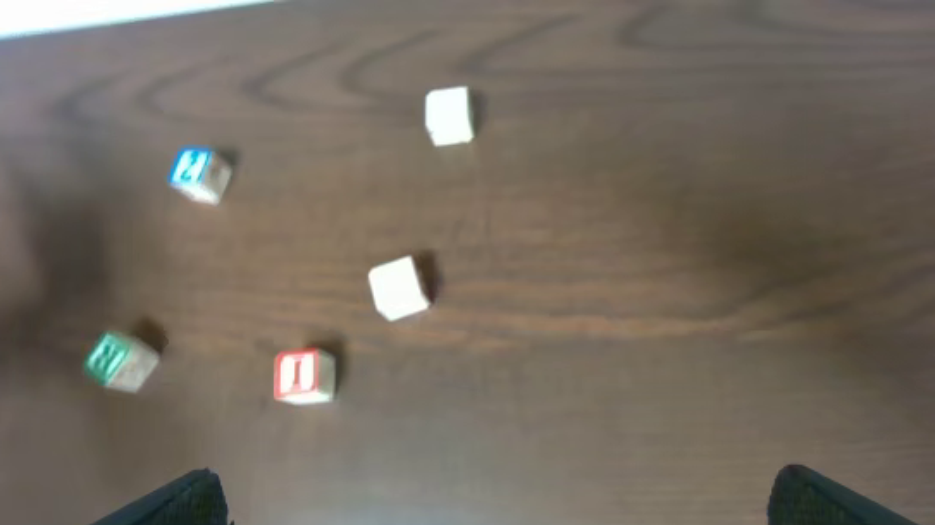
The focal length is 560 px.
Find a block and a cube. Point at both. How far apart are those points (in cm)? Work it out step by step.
Block: pixel (450, 128), depth: about 43.1 cm
Cube: pixel (202, 172), depth: about 44.3 cm
Gap across the image: about 20.1 cm
Depth gap = 44.3 - 43.1 = 1.2 cm
Distance = sqrt(gap across the image^2 + depth gap^2) = sqrt(20.1^2 + 1.2^2) = 20.1 cm
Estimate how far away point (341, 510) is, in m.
0.374
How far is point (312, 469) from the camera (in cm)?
38.6
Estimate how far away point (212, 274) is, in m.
0.447
